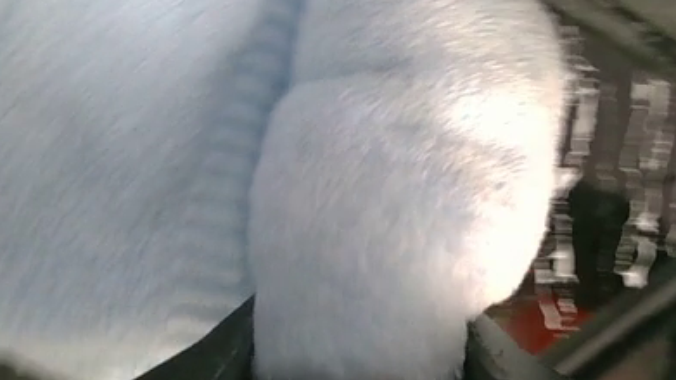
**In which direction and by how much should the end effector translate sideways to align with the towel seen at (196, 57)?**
1.5 in left

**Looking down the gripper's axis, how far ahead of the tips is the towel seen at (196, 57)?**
1.8 in

